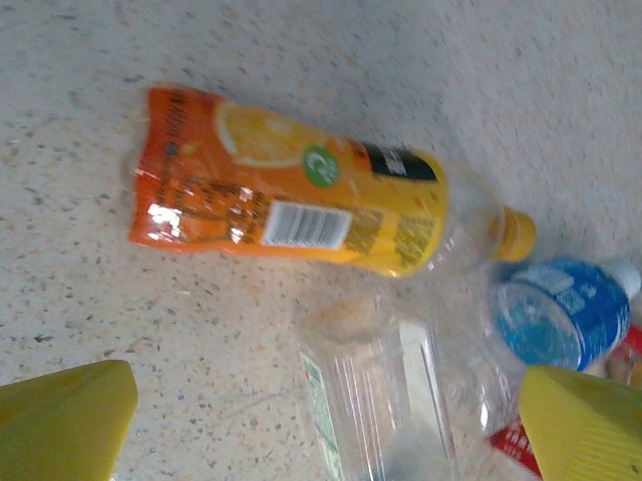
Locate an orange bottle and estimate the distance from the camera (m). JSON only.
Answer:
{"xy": [291, 210], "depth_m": 0.141}

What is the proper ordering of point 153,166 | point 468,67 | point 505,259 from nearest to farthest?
1. point 153,166
2. point 505,259
3. point 468,67

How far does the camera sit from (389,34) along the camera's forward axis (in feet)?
0.728

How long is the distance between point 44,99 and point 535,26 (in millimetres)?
297

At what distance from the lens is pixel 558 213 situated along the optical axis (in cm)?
28.5

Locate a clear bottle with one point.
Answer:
(371, 390)

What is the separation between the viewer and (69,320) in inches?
6.54

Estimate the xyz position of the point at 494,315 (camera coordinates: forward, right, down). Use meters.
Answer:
(0.257, 0.114, 0.050)

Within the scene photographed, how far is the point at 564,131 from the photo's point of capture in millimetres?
284

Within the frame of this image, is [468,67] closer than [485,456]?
Yes

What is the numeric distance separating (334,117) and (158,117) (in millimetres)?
111

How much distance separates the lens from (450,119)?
24.2cm

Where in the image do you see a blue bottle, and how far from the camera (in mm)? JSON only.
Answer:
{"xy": [562, 310], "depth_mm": 209}

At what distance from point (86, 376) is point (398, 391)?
0.194 m

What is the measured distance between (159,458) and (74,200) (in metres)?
0.125

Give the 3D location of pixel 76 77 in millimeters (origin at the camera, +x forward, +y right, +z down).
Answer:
(163, -103, -69)

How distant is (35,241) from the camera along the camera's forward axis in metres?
0.160

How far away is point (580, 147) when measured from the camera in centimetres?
29.1

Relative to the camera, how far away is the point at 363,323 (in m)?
0.224

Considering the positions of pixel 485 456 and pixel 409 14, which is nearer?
pixel 409 14
